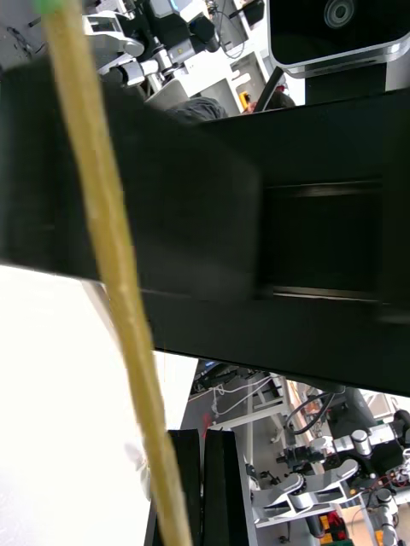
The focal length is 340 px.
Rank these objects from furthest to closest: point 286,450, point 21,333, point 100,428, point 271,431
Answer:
point 271,431
point 286,450
point 100,428
point 21,333

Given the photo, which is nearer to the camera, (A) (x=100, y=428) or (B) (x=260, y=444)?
(A) (x=100, y=428)

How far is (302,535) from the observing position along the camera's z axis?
3454mm

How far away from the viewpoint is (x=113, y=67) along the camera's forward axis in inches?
65.94

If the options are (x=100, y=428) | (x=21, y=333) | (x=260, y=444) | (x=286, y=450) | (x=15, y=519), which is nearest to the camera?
(x=15, y=519)

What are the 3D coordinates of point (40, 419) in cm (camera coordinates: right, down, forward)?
(-18.1, 16.3, 37.0)

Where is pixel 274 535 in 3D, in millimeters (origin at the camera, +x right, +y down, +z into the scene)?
(662, 2436, 3067)

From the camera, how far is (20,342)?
38.5 centimetres

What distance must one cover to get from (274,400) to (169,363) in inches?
164.66

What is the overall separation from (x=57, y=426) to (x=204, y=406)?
264.8 cm

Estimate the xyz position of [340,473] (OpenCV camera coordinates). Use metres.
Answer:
(0.766, 1.120, 1.851)

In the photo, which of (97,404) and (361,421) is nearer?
(97,404)

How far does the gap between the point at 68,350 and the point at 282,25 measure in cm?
45.0

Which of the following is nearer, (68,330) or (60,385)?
(60,385)

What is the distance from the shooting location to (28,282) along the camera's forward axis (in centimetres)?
43.7

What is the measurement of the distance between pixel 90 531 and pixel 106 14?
2122 millimetres

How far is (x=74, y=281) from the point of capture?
535mm

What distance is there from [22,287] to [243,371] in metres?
0.858

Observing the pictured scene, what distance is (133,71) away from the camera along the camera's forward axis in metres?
1.729

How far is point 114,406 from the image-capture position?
0.504 m

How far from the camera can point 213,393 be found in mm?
3165

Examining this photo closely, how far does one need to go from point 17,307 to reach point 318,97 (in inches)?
15.92

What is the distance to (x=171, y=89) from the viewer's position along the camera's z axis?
4.102 ft
